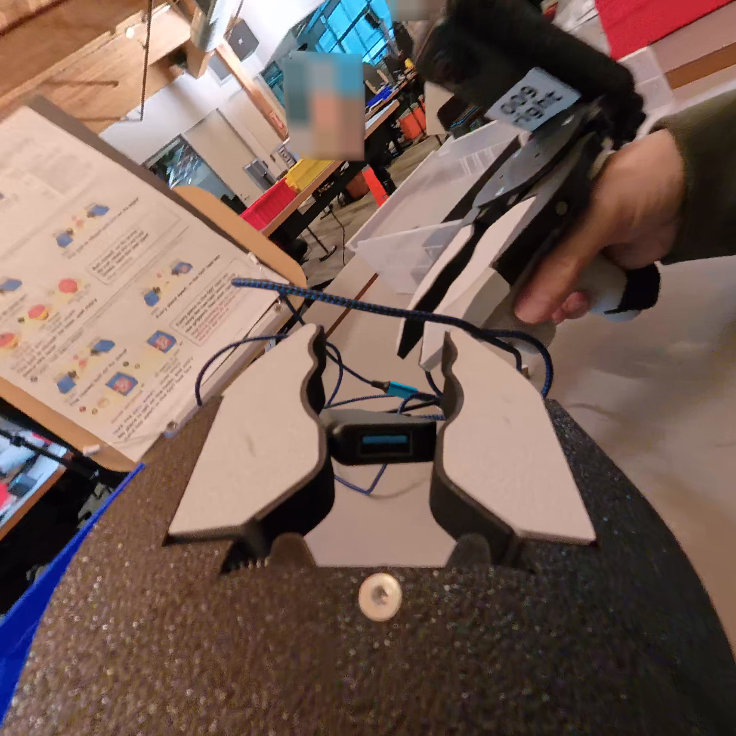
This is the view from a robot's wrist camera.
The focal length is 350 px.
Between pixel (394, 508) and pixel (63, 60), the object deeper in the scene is pixel (63, 60).
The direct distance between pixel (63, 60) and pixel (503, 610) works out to 247 inches.
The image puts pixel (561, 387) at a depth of 10 inches.
